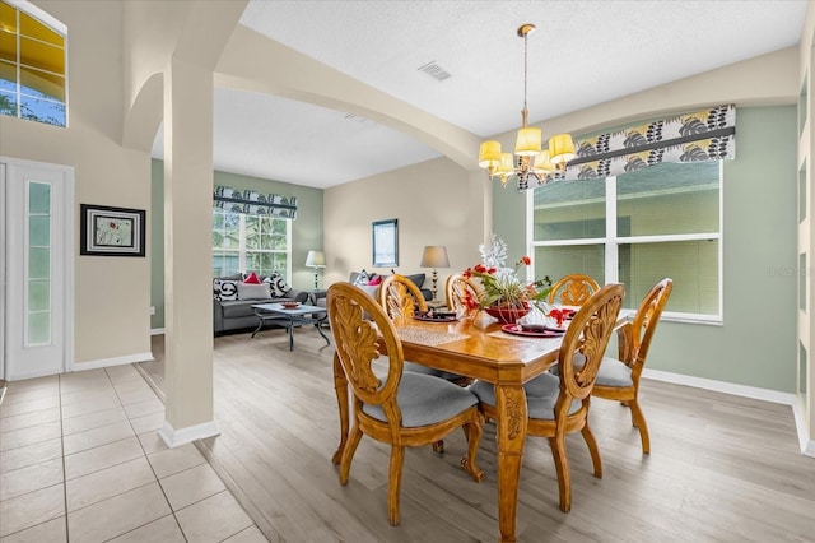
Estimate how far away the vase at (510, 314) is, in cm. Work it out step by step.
Endpoints: (484, 308), (530, 309)
Actual span ≈ 26.4 cm
Span in pixels = √((530 - 484)² + (309 - 308)²) = 46 px
Focal length ≈ 360 px
Distance from the camera = focal length · actual span / span in pixels = 360 · 26.4 / 46 = 206.6 cm
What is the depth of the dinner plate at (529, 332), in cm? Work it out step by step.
Endpoints: (501, 329), (564, 332)
Actual span ≈ 31.9 cm
Span in pixels = √((564 - 501)² + (332 - 329)²) = 63 px
Distance from the camera = focal length · actual span / span in pixels = 360 · 31.9 / 63 = 182.3 cm
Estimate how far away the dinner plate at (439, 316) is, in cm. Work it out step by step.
Endpoints: (414, 315), (458, 318)
Actual span ≈ 27.5 cm
Span in pixels = √((458 - 414)² + (318 - 315)²) = 44 px
Distance from the camera = focal length · actual span / span in pixels = 360 · 27.5 / 44 = 225.0 cm
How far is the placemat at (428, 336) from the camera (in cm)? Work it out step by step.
Endpoints: (397, 327), (465, 338)
Actual span ≈ 33.5 cm
Span in pixels = √((465 - 397)² + (338 - 327)²) = 69 px
Distance from the camera = focal length · actual span / span in pixels = 360 · 33.5 / 69 = 174.8 cm
